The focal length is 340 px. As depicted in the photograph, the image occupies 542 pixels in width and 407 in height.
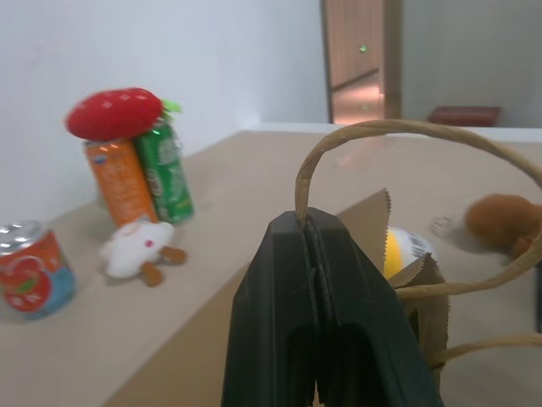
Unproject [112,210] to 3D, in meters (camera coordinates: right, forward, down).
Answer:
(-0.205, 0.431, 0.010)

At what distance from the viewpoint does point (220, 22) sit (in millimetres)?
810

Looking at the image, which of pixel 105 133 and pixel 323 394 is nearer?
pixel 323 394

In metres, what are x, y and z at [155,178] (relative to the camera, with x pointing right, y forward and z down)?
(-0.156, 0.453, -0.034)

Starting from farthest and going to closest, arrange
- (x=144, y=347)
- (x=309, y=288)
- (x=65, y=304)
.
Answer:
(x=65, y=304)
(x=144, y=347)
(x=309, y=288)

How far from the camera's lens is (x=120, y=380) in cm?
26.2

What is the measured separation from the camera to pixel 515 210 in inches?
12.91

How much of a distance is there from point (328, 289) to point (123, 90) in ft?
1.388

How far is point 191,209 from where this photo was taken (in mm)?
493

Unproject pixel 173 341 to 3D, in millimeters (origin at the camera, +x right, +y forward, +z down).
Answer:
(-85, 290, 120)

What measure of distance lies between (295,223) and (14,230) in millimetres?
378

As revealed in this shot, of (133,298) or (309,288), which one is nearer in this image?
(309,288)

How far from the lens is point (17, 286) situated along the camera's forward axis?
32.5cm

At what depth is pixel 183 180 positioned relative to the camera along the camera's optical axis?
0.480m

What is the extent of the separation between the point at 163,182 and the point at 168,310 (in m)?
0.191

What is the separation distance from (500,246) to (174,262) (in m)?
0.351

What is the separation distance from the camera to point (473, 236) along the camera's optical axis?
1.177ft

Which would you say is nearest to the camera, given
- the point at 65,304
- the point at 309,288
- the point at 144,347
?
the point at 309,288

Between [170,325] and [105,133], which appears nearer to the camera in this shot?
[170,325]

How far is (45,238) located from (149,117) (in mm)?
179

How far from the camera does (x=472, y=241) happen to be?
1.155 feet

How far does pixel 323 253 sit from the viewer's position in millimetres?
69

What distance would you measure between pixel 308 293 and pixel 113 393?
262mm
